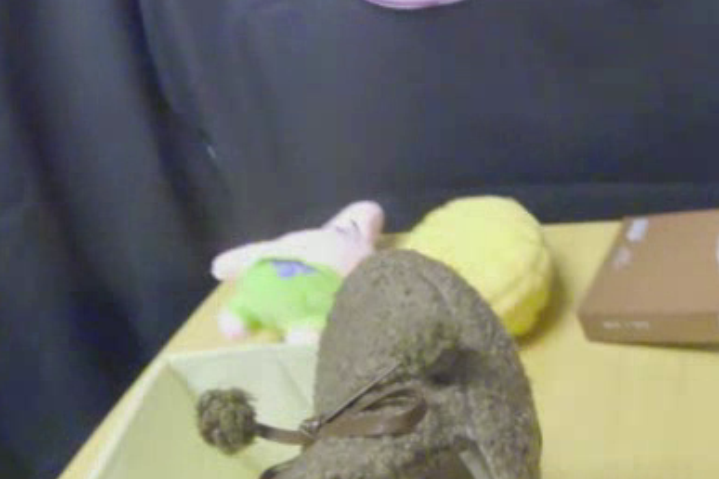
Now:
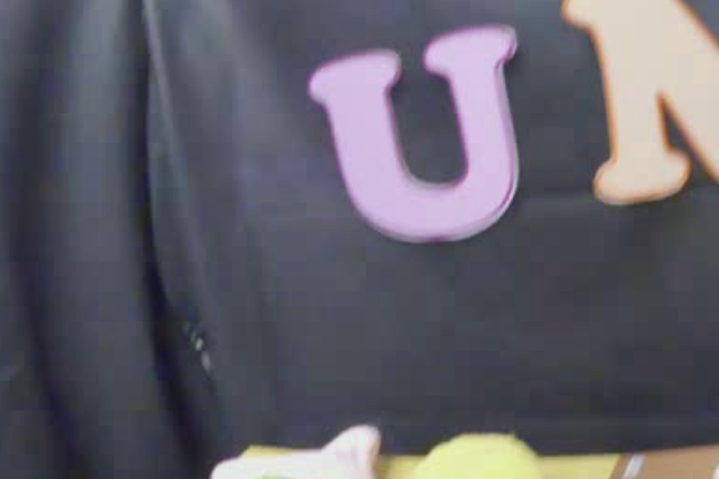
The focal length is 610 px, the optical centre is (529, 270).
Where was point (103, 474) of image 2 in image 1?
[120, 292]
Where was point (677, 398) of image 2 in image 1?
[689, 167]
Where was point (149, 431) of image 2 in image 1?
[160, 238]
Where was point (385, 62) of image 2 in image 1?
out of view
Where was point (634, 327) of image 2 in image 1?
[641, 92]
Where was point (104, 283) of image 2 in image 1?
[103, 106]
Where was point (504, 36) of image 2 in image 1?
out of view
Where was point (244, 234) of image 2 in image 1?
[237, 34]
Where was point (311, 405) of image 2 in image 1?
[321, 195]
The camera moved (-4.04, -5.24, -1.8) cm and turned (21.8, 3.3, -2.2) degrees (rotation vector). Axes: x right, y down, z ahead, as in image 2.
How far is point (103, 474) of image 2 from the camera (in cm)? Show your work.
Same point in image 1: (120, 292)
Lens distortion: too large to triangulate
Depth by eye ≈ 82.7 cm
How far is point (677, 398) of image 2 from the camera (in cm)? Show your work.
Same point in image 1: (689, 167)
Lens distortion: too large to triangulate
Depth by eye ≈ 87.7 cm
